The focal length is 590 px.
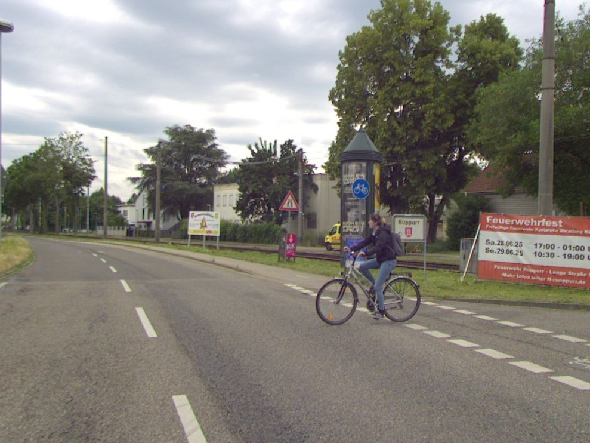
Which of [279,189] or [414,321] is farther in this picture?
[279,189]

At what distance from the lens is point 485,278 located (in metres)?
17.7

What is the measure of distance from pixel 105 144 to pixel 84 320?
58.7 m

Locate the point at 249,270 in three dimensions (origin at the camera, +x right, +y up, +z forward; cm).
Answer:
(-149, -155, 1932)

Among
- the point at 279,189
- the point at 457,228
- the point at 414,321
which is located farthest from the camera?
the point at 279,189

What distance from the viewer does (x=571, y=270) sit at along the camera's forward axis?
1511 cm

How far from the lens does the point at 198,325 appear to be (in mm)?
9013

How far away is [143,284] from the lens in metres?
15.3

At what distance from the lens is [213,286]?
14.8 m

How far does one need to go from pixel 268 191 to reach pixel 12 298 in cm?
5371

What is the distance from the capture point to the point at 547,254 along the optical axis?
1535 centimetres

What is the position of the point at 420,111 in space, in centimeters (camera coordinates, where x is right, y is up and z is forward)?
(1081, 907, 5058)

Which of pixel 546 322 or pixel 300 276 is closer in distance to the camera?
pixel 546 322

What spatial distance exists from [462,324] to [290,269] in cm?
1180

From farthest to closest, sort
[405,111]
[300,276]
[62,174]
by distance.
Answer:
1. [62,174]
2. [405,111]
3. [300,276]

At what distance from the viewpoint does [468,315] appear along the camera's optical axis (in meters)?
10.2

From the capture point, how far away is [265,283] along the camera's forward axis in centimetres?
1574

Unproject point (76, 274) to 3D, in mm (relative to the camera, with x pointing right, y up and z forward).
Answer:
(-6710, -1577, 18363)

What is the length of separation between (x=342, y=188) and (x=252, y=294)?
1027 cm

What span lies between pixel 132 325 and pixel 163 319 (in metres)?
0.68

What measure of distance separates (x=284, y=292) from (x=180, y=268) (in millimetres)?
8608

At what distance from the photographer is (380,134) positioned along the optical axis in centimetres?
4915

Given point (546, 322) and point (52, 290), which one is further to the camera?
point (52, 290)
